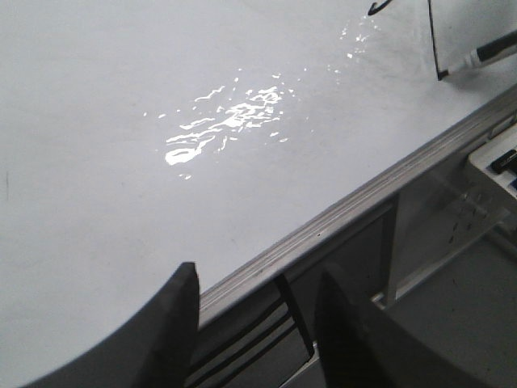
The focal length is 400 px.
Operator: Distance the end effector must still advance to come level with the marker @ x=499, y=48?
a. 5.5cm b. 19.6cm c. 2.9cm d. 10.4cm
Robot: b
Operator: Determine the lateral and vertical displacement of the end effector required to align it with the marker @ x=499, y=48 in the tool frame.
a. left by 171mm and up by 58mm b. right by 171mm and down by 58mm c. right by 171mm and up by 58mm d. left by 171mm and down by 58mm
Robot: c
